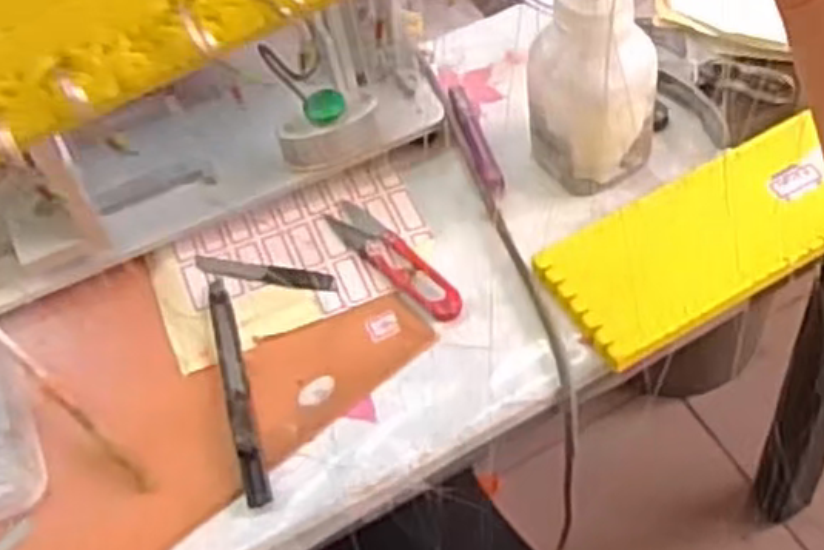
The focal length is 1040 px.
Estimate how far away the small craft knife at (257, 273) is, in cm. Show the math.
Edge pixels: (195, 264), (336, 284)
Actual span across the line of sight ≈ 7.7 cm
Apparent span = √((336 - 195)² + (284 - 264)²) = 142 px
Distance = focal length × actual span / apparent span = 1040 × 7.7 / 142 = 56.4 cm
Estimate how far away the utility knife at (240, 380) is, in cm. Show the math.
Edge pixels: (214, 279), (260, 508)
Actual span across the line of sight ≈ 11.7 cm
Apparent span = √((260 - 214)² + (508 - 279)²) = 234 px
Distance = focal length × actual span / apparent span = 1040 × 11.7 / 234 = 52.0 cm
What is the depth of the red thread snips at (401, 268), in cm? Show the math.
Edge pixels: (324, 213), (454, 320)
Actual span across the line of sight ≈ 9.3 cm
Apparent span = √((454 - 324)² + (320 - 213)²) = 168 px
Distance = focal length × actual span / apparent span = 1040 × 9.3 / 168 = 57.6 cm
